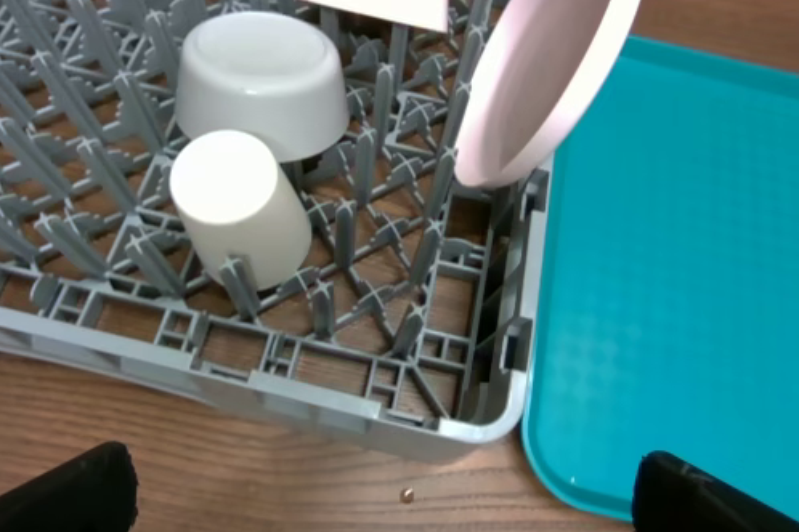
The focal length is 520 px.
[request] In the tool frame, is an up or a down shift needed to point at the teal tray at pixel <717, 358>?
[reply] Down.
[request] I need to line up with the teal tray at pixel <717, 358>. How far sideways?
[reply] Right by 24.6cm.
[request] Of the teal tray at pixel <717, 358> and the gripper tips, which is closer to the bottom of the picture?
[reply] The gripper tips.
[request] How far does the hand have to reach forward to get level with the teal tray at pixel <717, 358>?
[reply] 25.3cm.
